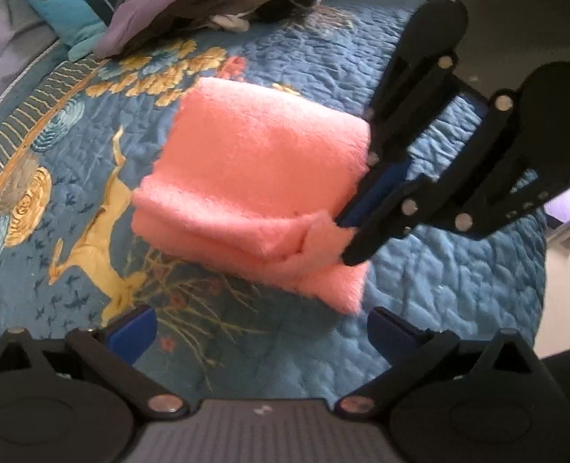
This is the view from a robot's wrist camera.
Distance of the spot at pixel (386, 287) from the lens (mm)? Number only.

202

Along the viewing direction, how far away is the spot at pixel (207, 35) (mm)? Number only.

372

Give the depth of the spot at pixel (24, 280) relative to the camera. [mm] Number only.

223

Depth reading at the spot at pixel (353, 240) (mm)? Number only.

160

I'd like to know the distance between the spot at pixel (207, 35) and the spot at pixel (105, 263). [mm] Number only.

327

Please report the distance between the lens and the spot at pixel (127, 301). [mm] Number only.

207

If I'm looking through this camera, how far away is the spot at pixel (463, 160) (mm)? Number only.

116

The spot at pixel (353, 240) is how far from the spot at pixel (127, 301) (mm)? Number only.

157

